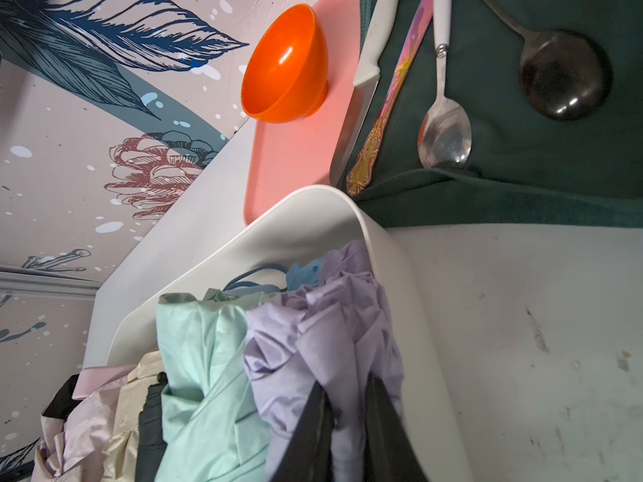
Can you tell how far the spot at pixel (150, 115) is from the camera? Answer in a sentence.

The distance between the camera and the spot at pixel (150, 115) comes out to 0.464 m.

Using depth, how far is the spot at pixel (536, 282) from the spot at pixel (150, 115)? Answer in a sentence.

The distance from the spot at pixel (536, 282) to the spot at pixel (150, 115) is 0.553 m.

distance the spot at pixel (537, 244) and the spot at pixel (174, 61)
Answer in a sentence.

From the spot at pixel (537, 244) to the spot at pixel (174, 61) it is 0.488 m.

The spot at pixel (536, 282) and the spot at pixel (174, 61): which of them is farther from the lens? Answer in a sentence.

Out of the spot at pixel (536, 282) and the spot at pixel (174, 61), the one further from the camera is the spot at pixel (174, 61).

